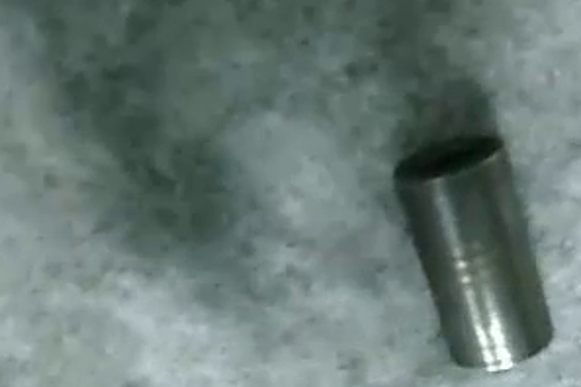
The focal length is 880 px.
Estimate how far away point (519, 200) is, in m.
0.137
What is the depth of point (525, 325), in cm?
13.9
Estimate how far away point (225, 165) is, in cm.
13.6
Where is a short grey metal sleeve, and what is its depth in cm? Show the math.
Pixel: (474, 255)
Edges: (441, 142), (516, 364)
Span in pixels = sqrt((516 - 441)^2 + (364 - 142)^2) = 234 px
Physical span: about 3.7 cm
Distance = focal length * physical span / span in pixels = 880 * 3.7 / 234 = 13.9 cm
